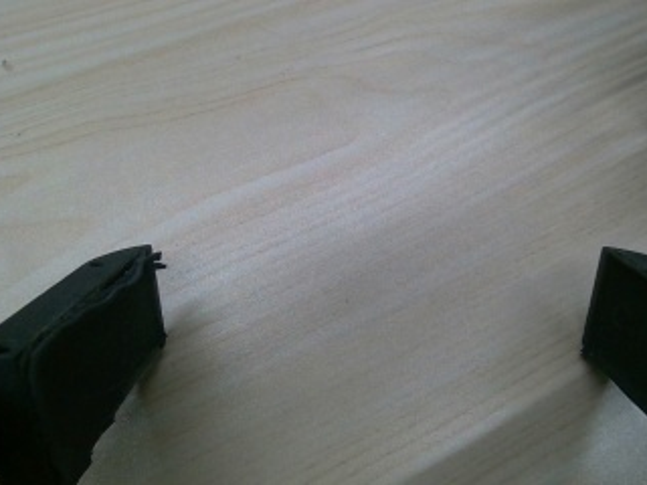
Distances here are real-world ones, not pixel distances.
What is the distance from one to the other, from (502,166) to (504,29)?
0.057 m

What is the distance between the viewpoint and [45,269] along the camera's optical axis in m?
0.113

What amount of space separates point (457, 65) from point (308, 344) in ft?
0.330

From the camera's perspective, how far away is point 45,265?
11.4 cm

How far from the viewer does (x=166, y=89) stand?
0.137 m

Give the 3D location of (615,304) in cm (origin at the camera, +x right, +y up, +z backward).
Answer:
(5.6, -1.2, -8.1)

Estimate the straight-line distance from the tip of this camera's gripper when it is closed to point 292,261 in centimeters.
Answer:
2.1

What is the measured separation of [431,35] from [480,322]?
98mm

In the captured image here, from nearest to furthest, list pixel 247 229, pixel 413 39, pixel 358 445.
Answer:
pixel 358 445, pixel 247 229, pixel 413 39

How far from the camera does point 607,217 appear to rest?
4.60 inches

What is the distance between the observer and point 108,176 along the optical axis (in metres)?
0.124

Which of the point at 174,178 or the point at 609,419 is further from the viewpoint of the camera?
the point at 174,178

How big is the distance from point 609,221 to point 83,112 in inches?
6.09

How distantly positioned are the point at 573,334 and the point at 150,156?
122mm

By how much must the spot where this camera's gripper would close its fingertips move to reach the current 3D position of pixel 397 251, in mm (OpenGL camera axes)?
(6, 5, -1)

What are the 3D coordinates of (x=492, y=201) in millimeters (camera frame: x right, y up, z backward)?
(47, 11, -119)

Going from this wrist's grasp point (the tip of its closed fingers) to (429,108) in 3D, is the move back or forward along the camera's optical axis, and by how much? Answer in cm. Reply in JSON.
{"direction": "forward", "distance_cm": 2.0}

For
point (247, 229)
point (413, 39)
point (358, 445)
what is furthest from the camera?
point (413, 39)

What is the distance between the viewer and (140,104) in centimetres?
13.5

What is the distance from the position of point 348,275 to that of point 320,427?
0.119 feet

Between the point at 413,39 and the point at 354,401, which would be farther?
the point at 413,39

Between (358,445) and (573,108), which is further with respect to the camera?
(573,108)

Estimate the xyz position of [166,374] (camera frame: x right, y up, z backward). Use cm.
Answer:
(-3.6, -3.1, -10.2)

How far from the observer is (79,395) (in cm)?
6.3

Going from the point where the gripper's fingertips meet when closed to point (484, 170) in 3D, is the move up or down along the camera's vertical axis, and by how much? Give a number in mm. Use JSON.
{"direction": "up", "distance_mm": 28}

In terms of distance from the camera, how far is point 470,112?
0.132 metres

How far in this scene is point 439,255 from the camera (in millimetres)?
113
